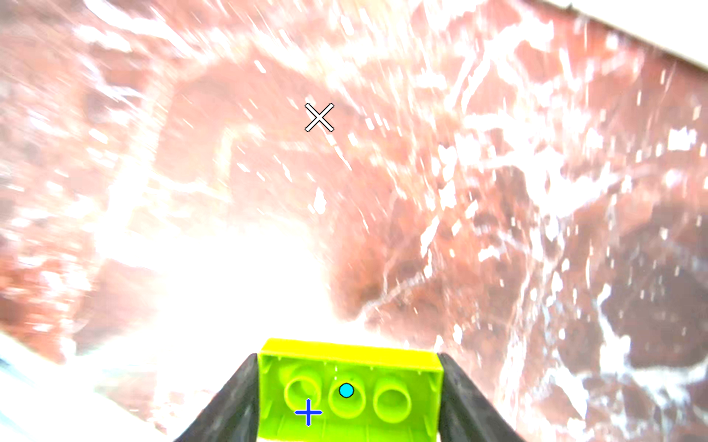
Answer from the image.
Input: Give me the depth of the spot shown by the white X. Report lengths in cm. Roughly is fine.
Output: 17 centimeters.
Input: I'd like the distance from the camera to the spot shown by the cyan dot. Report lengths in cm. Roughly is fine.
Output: 8 centimeters.
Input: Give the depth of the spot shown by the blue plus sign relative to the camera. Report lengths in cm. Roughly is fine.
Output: 8 centimeters.
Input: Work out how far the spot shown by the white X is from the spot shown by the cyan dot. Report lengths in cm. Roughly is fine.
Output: 15 centimeters.
